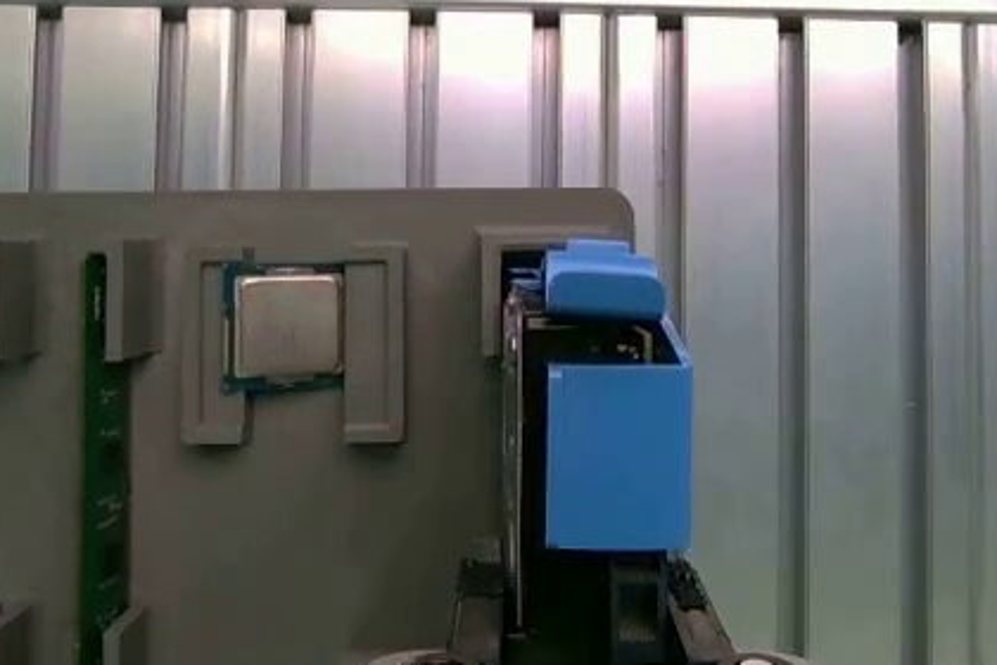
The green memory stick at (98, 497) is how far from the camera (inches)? 10.3 in
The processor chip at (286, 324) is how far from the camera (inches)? 10.9 in
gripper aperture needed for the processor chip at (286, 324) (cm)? 3.1 cm
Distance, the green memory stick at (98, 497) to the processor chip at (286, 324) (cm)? 7.0 cm
